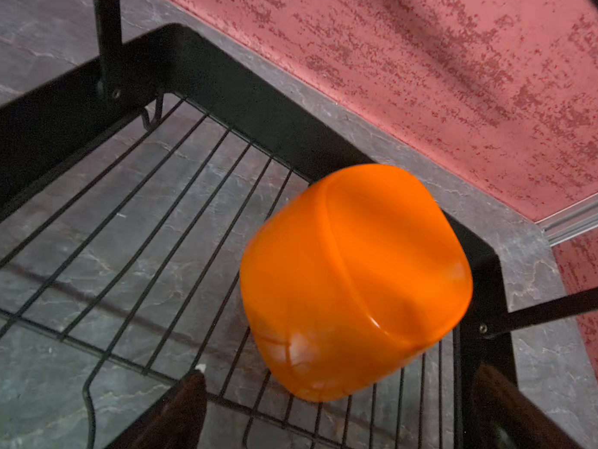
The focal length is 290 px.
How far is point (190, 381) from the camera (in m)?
0.087
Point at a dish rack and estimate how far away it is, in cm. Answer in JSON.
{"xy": [215, 83], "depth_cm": 19.3}
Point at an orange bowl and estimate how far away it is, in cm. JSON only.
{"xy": [354, 280], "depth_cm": 11.3}
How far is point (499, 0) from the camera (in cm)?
27.6
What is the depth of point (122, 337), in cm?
15.0
